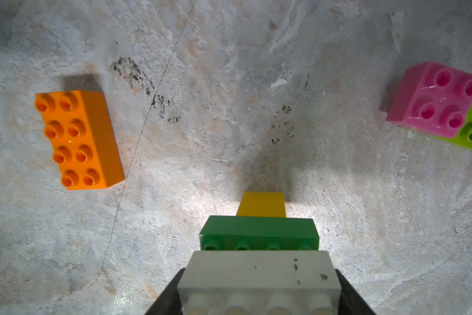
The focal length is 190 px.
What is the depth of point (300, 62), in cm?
13.1
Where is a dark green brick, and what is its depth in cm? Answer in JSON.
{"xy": [227, 232], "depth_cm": 10.0}
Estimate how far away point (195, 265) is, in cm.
8.1
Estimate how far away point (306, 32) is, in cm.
12.7
